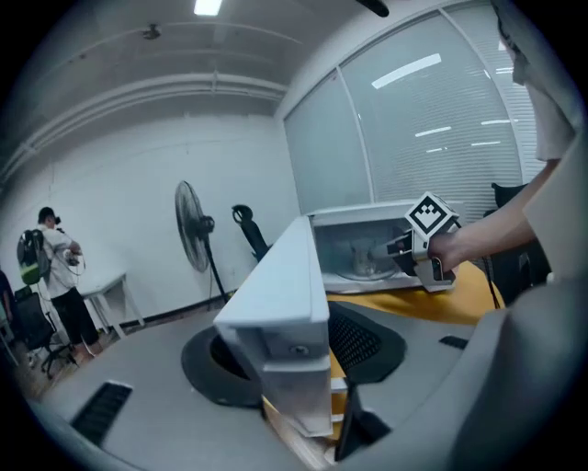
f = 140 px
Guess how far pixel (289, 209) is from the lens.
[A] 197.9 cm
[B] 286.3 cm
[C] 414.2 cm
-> A
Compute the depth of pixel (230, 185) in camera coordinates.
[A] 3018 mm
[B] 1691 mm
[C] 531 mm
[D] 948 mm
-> B
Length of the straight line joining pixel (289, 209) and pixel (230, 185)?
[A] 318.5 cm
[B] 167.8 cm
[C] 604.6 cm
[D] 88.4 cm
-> D
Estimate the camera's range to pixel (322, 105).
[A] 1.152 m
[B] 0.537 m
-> A
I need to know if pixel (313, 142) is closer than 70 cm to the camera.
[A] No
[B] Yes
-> A
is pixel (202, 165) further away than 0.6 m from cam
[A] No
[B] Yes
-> B
